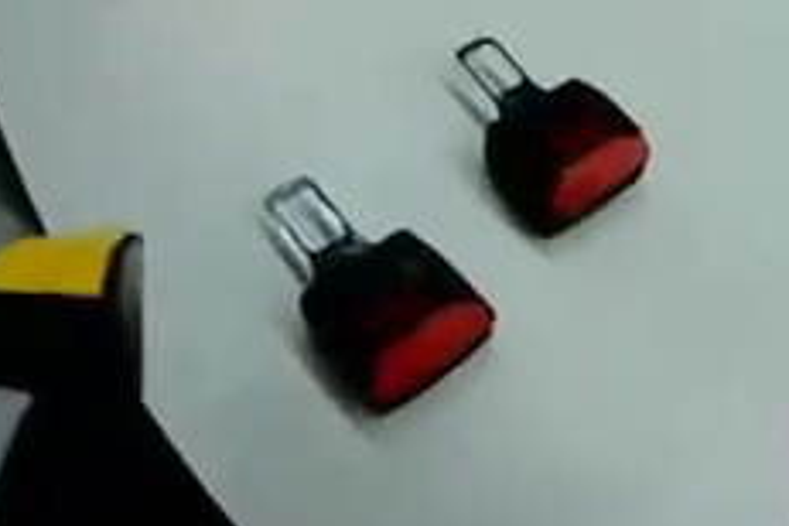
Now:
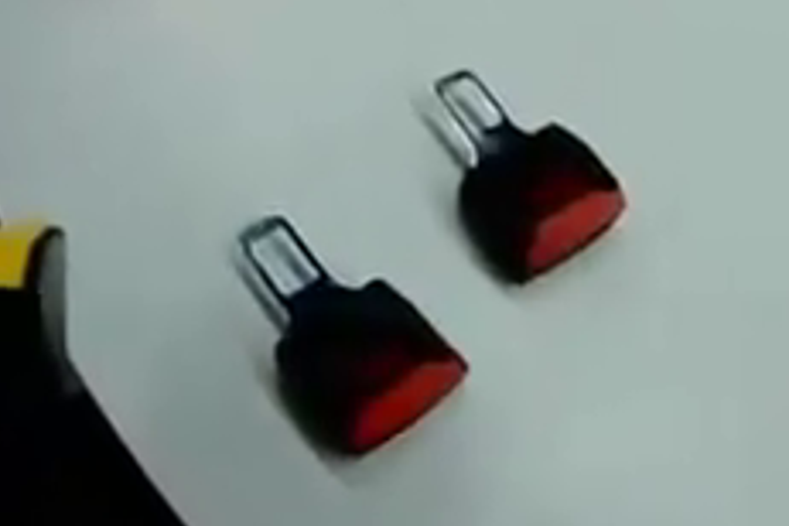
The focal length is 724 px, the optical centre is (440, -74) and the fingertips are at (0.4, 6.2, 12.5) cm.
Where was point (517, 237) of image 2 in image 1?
[542, 189]
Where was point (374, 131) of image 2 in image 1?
[397, 100]
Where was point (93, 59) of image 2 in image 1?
[127, 51]
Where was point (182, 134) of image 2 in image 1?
[212, 112]
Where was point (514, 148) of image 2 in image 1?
[535, 105]
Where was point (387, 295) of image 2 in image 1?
[413, 244]
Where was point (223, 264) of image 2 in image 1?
[250, 227]
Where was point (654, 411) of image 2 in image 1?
[690, 359]
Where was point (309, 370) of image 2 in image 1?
[335, 325]
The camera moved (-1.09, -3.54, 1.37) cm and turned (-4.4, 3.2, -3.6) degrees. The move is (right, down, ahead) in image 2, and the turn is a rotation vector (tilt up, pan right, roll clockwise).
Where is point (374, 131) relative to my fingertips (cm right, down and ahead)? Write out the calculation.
In image 1: (397, 100)
Lens distortion: small
Corrected for the turn = (397, 100) rotated by (4.4, -3.2, 3.6) degrees = (348, 39)
Disparity in y = 39 − 131 = -92 px
Pixels from centre = 39 − (-74) = 113 px
Depth = (focal length × move down − pixels from centre × move ahead) ÷ disparity = (724 × (-3.54) − 113 × 1.37) ÷ (-92) = (-2562.96 − 154.81) ÷ (-92) = -2717.77 ÷ (-92) = 29.5 cm
Right of the camera ≈ -2.8 cm
Down from the camera ≈ 8.7 cm
Offset = (right, down, depth) − fingertips = (-2.8, 8.7, 29.5) − (0.4, 6.2, 12.5) = (-3.2, 2.5, 17.0) cm
Between the fingers? no
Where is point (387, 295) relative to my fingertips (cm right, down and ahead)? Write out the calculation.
In image 1: (413, 244)
Lens distortion: too large to triangulate
Depth ≈ 21.5 cm
Right of the camera ≈ -1.7 cm
Down from the camera ≈ 12.1 cm
Offset = (right, down, depth) − fingertips = (-1.7, 12.1, 21.5) − (0.4, 6.2, 12.5) = (-2.1, 5.9, 9.0) cm
Between the fingers? no
